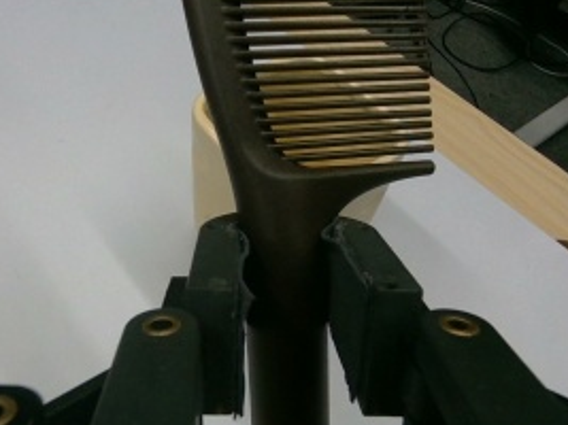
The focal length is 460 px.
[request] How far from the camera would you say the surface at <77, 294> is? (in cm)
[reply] Approximately 26.3 cm.
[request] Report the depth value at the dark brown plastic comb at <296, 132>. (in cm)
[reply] I'd estimate 9.8 cm.
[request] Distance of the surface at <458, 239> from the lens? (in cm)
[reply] 32.3 cm.
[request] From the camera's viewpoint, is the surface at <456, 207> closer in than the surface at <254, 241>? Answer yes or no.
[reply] No.
